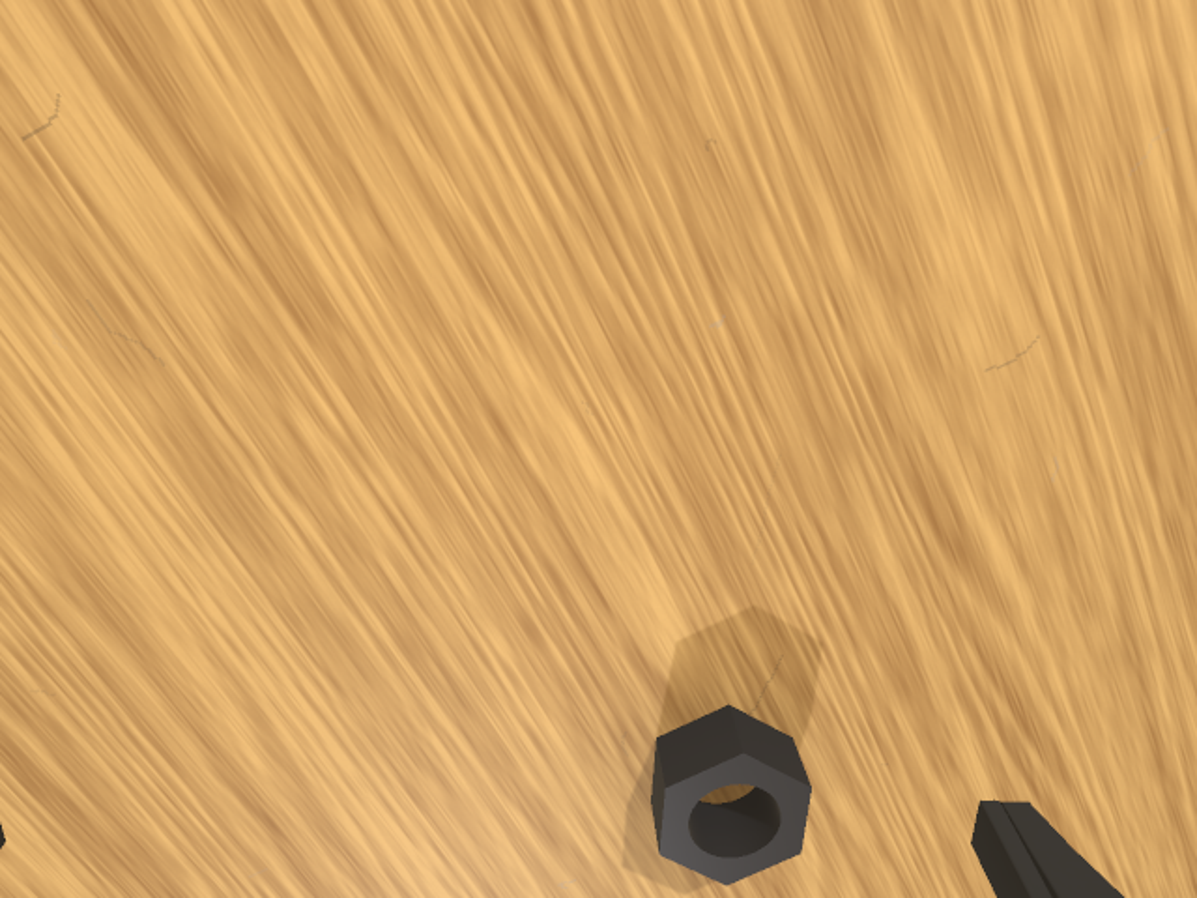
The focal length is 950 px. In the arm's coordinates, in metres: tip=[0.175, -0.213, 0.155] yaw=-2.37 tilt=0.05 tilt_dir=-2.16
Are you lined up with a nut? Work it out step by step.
Nut: at (739, 822)
Spot straight below the gripper: (512, 457)
Offset right in the image ≈ 0.051 m
Offset up in the image ≈ -0.090 m
Image right, in the arm's axes = (cos(yaw), sin(yaw)) = (cos(-2.37), sin(-2.37)) = (-0.717, -0.697)
Image up, in the arm's axes = (-sin(yaw), cos(yaw)) = (0.697, -0.717)
Move = offset right × image right + offset up × image up = 0.051 × (-0.717, -0.697) + (-0.090) × (0.697, -0.717) = (-0.099, 0.029) m
Target = tip + move = (0.175, -0.213) + (-0.099, 0.029) = (0.076, -0.184) m
Distance to move = √((-0.099)² + 0.029²) = 0.103 m
Lined up (within 0.02 m)? 0.103 ≥ 0.02, so no
